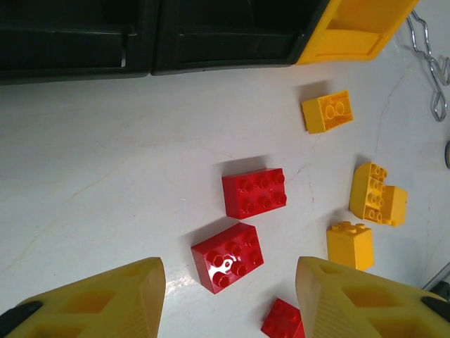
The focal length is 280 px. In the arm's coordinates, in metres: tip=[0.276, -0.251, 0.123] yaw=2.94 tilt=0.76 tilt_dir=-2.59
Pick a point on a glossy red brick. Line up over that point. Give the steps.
Glossy red brick: pixel (226, 257)
Going straight down, the gripper lands at: (137, 228)
Error right in the image ≈ 0.058 m
Error up in the image ≈ -0.024 m
Image right, in the arm's axes = (cos(yaw), sin(yaw)) = (cos(2.94), sin(2.94)) = (-0.980, 0.200)
Image up, in the arm's axes = (-sin(yaw), cos(yaw)) = (-0.200, -0.980)
Move = error right × image right + error up × image up = 0.058 × (-0.980, 0.200) + (-0.024) × (-0.200, -0.980) = (-0.052, 0.035) m
New position = tip + move = (0.276, -0.251) + (-0.052, 0.035) = (0.224, -0.216) m
Distance to move = √((-0.052)² + 0.035²) = 0.063 m
Lined up to begin with (within 0.02 m)? 0.063 ≥ 0.02, so no
